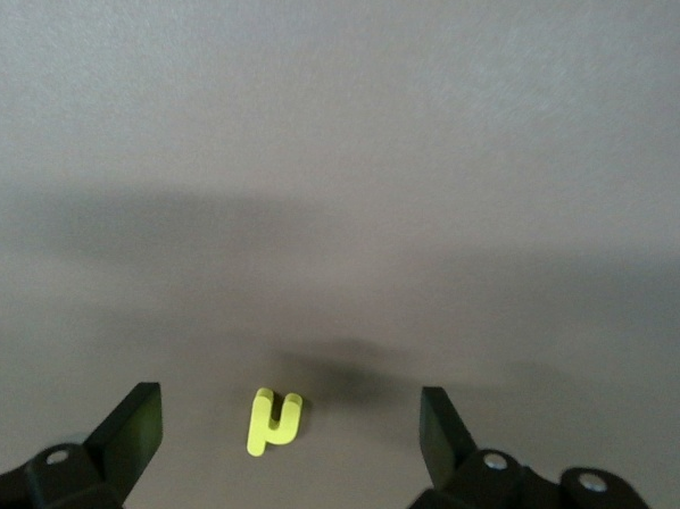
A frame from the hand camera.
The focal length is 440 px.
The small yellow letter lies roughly 6 cm from the fingertips.
